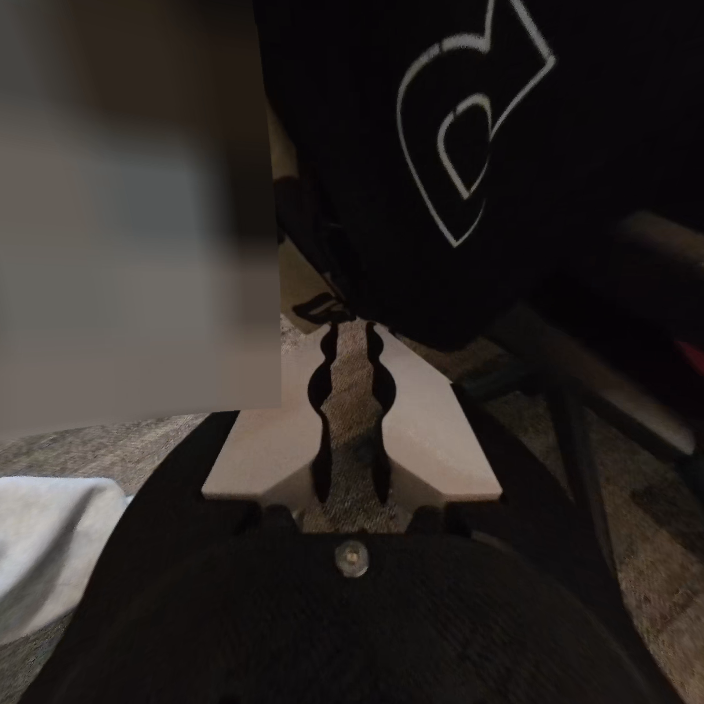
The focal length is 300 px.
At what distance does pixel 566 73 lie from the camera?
2.90 inches

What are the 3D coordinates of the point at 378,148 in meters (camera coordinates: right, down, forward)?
(0.008, -0.058, 0.085)

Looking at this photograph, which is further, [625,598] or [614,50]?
[625,598]

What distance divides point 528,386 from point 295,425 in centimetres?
54.2

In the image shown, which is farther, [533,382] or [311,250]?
[533,382]

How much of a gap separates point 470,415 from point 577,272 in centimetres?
18.5

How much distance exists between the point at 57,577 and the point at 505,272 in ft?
2.21

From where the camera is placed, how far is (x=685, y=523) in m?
0.51

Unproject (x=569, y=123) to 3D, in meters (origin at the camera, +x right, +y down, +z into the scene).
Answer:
(0.061, -0.064, 0.083)

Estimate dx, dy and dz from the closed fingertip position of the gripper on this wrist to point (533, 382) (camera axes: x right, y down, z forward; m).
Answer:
(0.308, 0.066, 0.347)

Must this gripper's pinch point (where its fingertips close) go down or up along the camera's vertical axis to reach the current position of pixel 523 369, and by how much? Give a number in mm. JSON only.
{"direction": "down", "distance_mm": 44}

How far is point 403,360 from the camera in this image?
4.10 inches

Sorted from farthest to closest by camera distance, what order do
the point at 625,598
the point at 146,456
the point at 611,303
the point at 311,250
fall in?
the point at 146,456, the point at 625,598, the point at 611,303, the point at 311,250

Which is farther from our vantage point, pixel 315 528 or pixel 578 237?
pixel 315 528

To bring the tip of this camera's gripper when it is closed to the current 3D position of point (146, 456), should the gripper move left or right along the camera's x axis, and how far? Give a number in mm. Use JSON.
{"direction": "left", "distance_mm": 493}

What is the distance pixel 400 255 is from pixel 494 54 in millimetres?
56

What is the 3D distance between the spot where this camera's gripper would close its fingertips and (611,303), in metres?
0.18

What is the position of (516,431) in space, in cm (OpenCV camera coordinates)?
(35.1, 16.9, 63.3)

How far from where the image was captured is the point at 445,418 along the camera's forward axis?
0.08m

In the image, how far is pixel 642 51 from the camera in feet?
0.24

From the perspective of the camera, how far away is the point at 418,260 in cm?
11.2

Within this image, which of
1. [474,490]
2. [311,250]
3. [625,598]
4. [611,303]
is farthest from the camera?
[625,598]

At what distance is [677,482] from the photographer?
21.57 inches

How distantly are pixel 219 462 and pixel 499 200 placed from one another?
11.3 cm

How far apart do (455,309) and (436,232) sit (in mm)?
47

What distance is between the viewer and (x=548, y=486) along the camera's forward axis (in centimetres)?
6.5

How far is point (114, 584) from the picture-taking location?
1.95 inches
